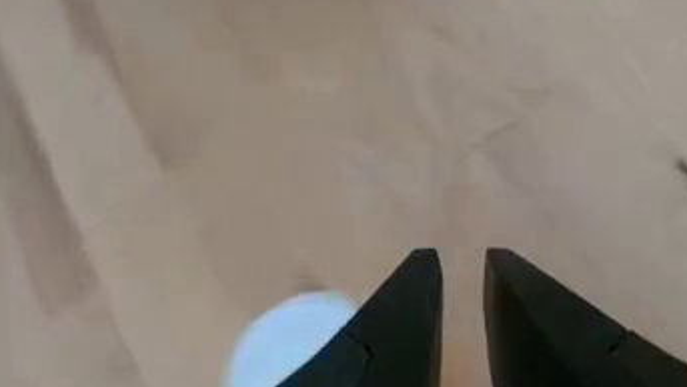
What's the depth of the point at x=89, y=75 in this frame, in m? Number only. 0.28
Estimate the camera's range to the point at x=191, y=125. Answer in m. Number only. 0.26
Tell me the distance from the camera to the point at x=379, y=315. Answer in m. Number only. 0.08
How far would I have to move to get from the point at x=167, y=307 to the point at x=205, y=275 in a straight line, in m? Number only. 0.02
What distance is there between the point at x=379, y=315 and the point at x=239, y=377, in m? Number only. 0.10
